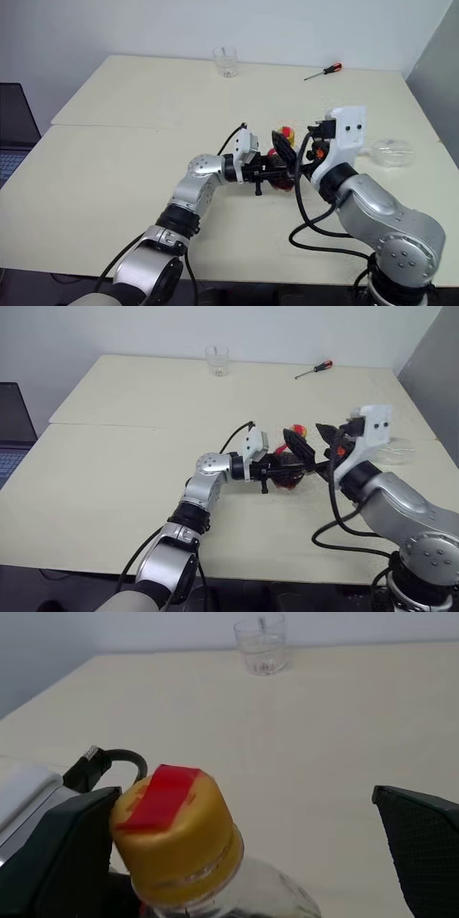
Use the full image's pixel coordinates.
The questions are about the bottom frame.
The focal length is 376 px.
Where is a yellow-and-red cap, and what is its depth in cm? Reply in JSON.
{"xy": [176, 833], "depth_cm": 8.1}
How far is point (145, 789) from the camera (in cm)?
9.3
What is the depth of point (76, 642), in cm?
88.4
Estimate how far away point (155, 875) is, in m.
0.08
